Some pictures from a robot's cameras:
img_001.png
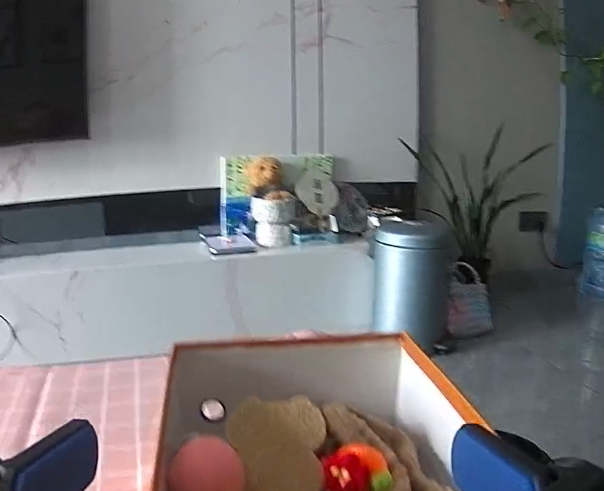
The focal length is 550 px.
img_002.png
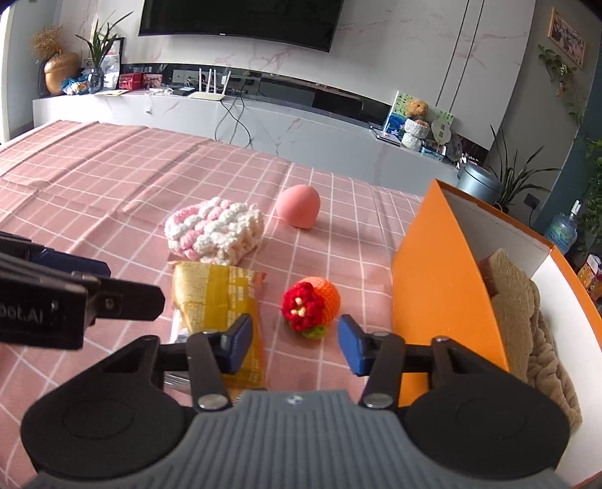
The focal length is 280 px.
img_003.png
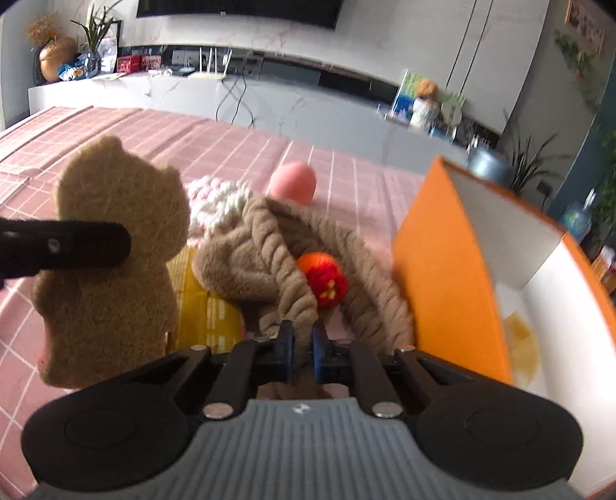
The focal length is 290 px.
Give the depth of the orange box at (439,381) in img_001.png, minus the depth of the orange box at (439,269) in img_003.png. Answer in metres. 0.24 meters
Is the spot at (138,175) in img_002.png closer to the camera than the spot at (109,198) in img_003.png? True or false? false
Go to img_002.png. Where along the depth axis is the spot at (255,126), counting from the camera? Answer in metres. 1.38 meters
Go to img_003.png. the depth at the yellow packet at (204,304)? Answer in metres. 0.17 meters
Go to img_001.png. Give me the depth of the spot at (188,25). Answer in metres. 1.74 meters
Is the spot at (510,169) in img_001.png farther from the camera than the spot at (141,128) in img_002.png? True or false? true
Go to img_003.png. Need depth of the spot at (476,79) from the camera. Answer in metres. 1.21 meters
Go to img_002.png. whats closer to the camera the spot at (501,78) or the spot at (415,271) the spot at (415,271)
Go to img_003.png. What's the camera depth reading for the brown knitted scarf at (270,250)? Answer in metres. 0.20 meters
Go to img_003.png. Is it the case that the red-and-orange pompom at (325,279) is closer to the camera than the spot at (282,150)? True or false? true
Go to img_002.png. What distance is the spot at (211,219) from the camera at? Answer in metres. 0.27 meters
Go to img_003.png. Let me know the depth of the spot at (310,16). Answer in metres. 1.08 meters
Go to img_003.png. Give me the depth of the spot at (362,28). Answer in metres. 1.17 meters
